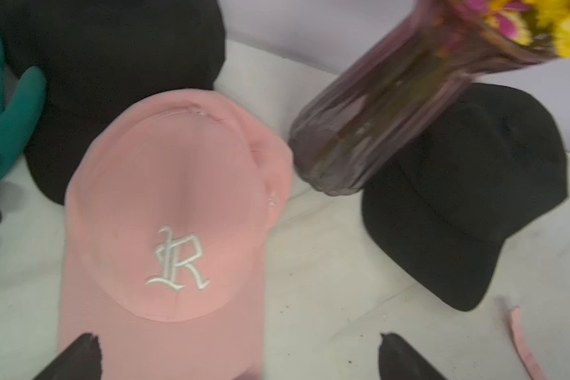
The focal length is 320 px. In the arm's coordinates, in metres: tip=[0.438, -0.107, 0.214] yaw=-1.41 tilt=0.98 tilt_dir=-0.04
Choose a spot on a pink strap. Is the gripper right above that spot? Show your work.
Pink strap: at (535, 372)
Going straight down, the gripper lands at: (177, 350)
Gap right in the image ~ 0.382 m
Gap up in the image ~ -0.023 m
Image right, in the arm's axes = (cos(yaw), sin(yaw)) = (cos(-1.41), sin(-1.41)) = (0.160, -0.987)
Image up, in the arm's axes = (-sin(yaw), cos(yaw)) = (0.987, 0.160)
Move = gap right * image right + gap up * image up = 0.382 * (0.160, -0.987) + (-0.023) * (0.987, 0.160) = (0.038, -0.381) m
Goal = tip + move = (0.438, -0.107) + (0.038, -0.381) = (0.476, -0.488) m
Distance to move = sqrt(0.038**2 + (-0.381)**2) = 0.383 m
Lined up (within 0.02 m)? 0.383 >= 0.02, so no
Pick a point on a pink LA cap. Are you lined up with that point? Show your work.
Pink LA cap: at (179, 189)
Going straight down, the gripper lands at: (177, 350)
Gap right in the image ~ -0.015 m
Gap up in the image ~ 0.095 m
Image right, in the arm's axes = (cos(yaw), sin(yaw)) = (cos(-1.41), sin(-1.41)) = (0.160, -0.987)
Image up, in the arm's axes = (-sin(yaw), cos(yaw)) = (0.987, 0.160)
Move = gap right * image right + gap up * image up = -0.015 * (0.160, -0.987) + 0.095 * (0.987, 0.160) = (0.091, 0.030) m
Goal = tip + move = (0.438, -0.107) + (0.091, 0.030) = (0.529, -0.077) m
Distance to move = sqrt(0.091**2 + 0.030**2) = 0.096 m
Lined up (within 0.02 m)? 0.096 >= 0.02, so no
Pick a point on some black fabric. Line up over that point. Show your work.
Black fabric: at (115, 23)
Going straight down, the gripper lands at: (177, 350)
Gap right in the image ~ -0.079 m
Gap up in the image ~ 0.221 m
Image right, in the arm's axes = (cos(yaw), sin(yaw)) = (cos(-1.41), sin(-1.41)) = (0.160, -0.987)
Image up, in the arm's axes = (-sin(yaw), cos(yaw)) = (0.987, 0.160)
Move = gap right * image right + gap up * image up = -0.079 * (0.160, -0.987) + 0.221 * (0.987, 0.160) = (0.205, 0.113) m
Goal = tip + move = (0.438, -0.107) + (0.205, 0.113) = (0.643, 0.006) m
Distance to move = sqrt(0.205**2 + 0.113**2) = 0.234 m
Lined up to begin with (within 0.02 m)? 0.234 >= 0.02, so no
